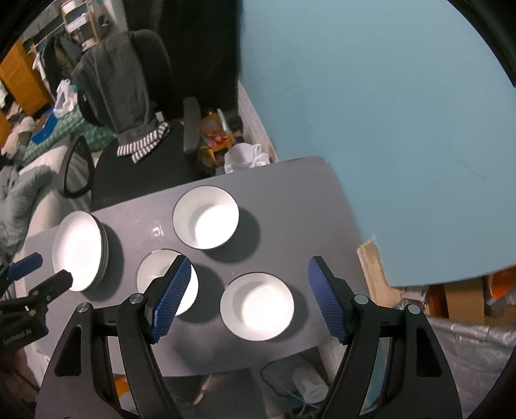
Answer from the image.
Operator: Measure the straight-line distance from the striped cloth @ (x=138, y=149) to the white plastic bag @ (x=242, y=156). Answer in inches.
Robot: ~16.1 inches
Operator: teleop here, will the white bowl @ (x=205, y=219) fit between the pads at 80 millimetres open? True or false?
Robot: False
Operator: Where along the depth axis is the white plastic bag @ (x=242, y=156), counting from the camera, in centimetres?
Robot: ~76.0 centimetres
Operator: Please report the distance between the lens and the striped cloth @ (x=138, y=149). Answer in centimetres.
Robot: ~63.8 centimetres
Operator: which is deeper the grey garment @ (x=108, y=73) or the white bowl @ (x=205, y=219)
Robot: The grey garment
